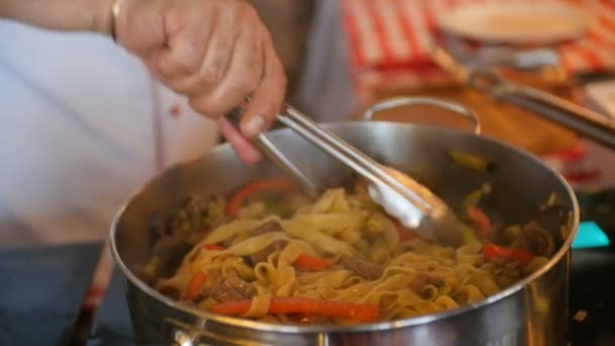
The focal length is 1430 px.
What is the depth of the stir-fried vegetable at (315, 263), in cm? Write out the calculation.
Opposite edges: (296, 258), (329, 266)
Physical size ≈ 2.1 cm
Size in the image = √((329 - 296)² + (266 - 258)²) = 34 px
Depth = focal length · physical size / size in the image = 1430 · 2.1 / 34 = 88.3 cm
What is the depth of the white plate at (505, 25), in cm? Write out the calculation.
Opposite edges: (437, 22), (589, 22)
Physical size ≈ 15.8 cm
Size in the image = 589 - 437 = 152 px
Depth = focal length · physical size / size in the image = 1430 · 15.8 / 152 = 148.6 cm
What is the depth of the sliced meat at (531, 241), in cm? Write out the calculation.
Opposite edges: (514, 229), (555, 247)
Physical size ≈ 2.8 cm
Size in the image = √((555 - 514)² + (247 - 229)²) = 45 px
Depth = focal length · physical size / size in the image = 1430 · 2.8 / 45 = 89.0 cm
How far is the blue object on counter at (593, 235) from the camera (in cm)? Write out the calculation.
Opposite edges: (572, 244), (609, 244)
Physical size ≈ 2.5 cm
Size in the image = 609 - 572 = 37 px
Depth = focal length · physical size / size in the image = 1430 · 2.5 / 37 = 96.6 cm
